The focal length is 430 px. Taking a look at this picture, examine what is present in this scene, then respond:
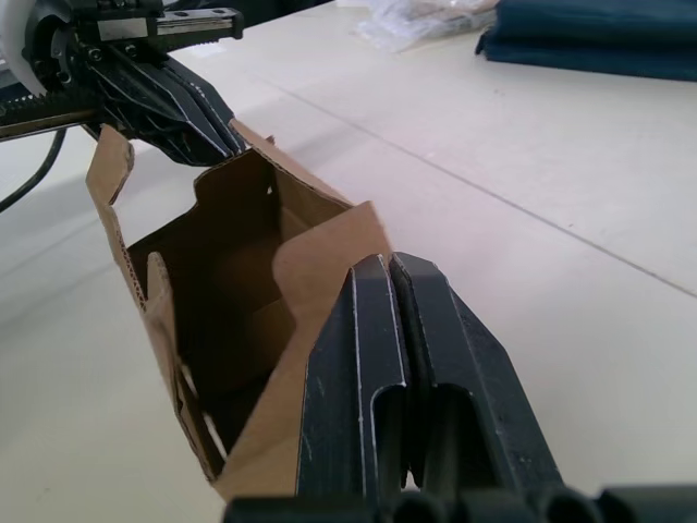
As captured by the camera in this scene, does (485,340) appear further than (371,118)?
No

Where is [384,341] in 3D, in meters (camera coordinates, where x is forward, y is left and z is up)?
(0.064, -0.006, -0.013)

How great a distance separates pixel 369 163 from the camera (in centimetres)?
34.0

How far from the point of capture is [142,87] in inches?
6.08

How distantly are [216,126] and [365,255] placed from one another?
0.264 feet

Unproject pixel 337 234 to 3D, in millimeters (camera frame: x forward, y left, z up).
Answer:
(104, 2, 5)

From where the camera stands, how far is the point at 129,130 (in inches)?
6.58

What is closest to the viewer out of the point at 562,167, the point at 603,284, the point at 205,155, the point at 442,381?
the point at 442,381

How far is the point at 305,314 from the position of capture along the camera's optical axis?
0.099m

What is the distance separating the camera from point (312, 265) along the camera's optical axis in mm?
104

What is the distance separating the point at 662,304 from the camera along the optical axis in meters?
0.198

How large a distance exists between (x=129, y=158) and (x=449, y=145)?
10.60 inches

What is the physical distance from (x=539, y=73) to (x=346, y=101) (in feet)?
0.647

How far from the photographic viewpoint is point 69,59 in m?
0.167

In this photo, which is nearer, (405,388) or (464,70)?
(405,388)

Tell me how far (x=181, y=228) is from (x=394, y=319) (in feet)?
0.380

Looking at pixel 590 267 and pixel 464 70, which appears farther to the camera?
pixel 464 70

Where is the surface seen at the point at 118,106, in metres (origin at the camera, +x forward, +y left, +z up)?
(0.161, 0.087, 0.057)

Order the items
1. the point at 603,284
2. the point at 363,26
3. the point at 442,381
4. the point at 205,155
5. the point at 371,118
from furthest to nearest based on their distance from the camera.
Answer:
the point at 363,26, the point at 371,118, the point at 603,284, the point at 205,155, the point at 442,381

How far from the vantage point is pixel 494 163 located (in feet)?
1.035

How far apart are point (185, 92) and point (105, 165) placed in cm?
3.8

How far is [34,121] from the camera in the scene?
0.165 metres

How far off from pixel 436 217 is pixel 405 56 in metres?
0.312
